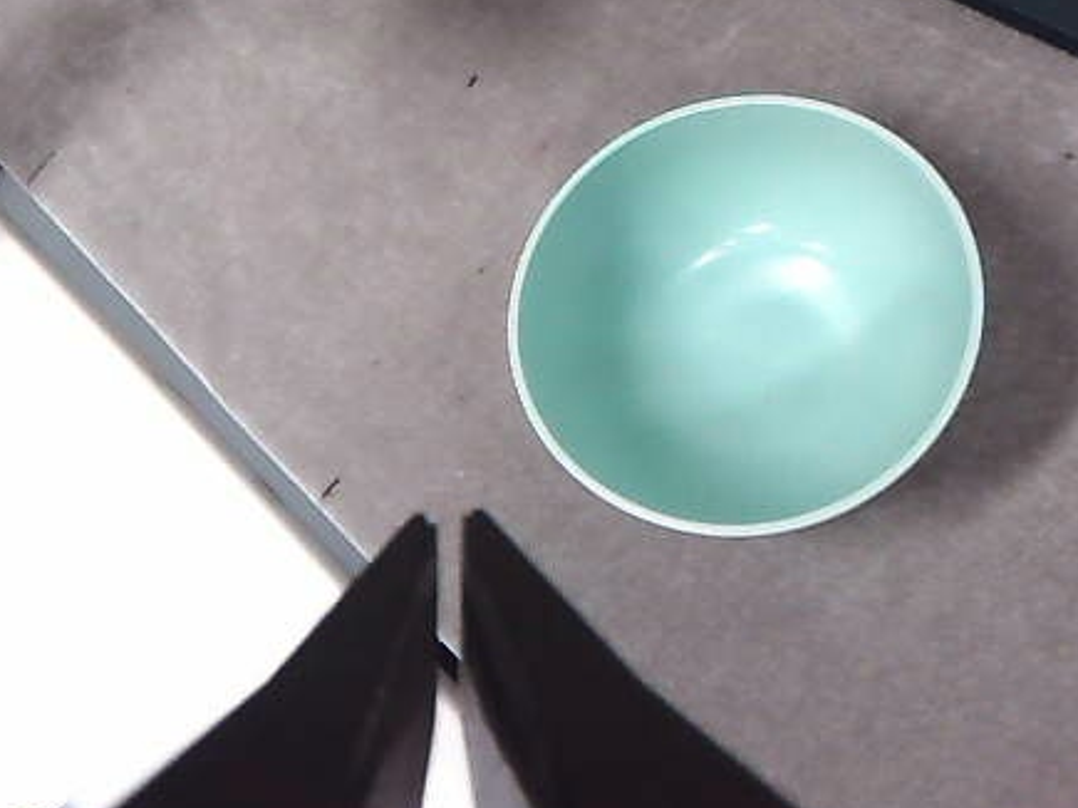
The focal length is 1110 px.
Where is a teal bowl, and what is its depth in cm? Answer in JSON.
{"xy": [752, 296], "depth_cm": 33.8}
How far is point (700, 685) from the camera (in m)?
0.312
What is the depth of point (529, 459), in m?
0.357
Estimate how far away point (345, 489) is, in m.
0.380
